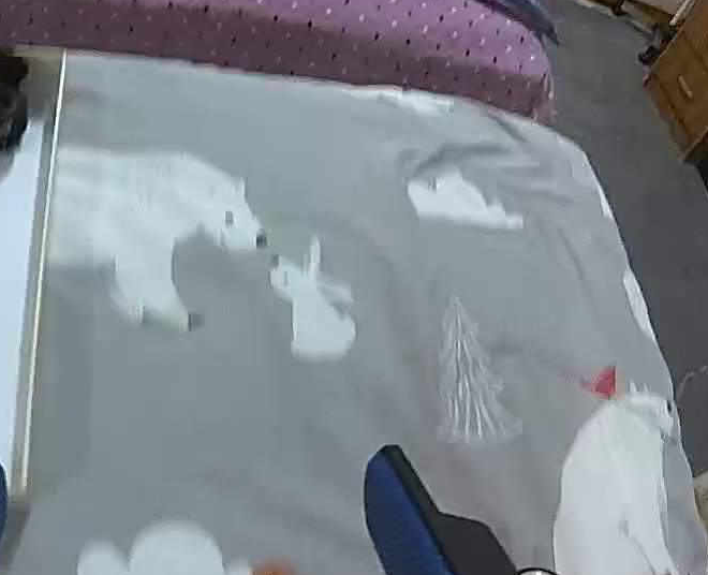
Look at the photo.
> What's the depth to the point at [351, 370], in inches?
~12.5 inches
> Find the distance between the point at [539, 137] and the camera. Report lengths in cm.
~47.4 centimetres
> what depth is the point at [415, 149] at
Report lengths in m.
~0.414 metres
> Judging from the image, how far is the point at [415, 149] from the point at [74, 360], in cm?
~24.7 centimetres
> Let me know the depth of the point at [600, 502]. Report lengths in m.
~0.331 metres
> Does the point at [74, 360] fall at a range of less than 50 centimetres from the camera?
yep
